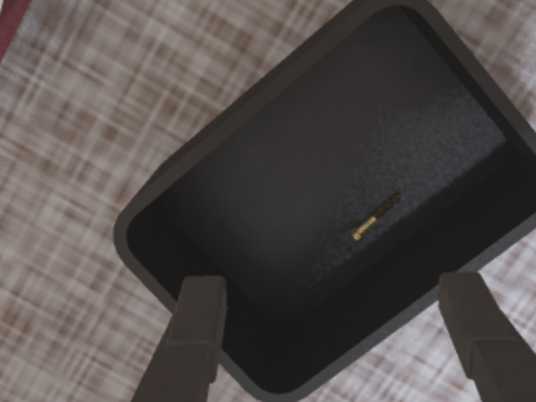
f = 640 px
* **axial distance tip to the tray at pixel (333,182) (millimeters):** 97
* **viewer distance to the bolt at pixel (375,217) (millimeters):** 251
* **fingertips to the surface at (501,248) along approach axis (millimeters):** 48
* **the bolt at pixel (375,217) lateral displacement from the fingertips (millimeters):** right 24
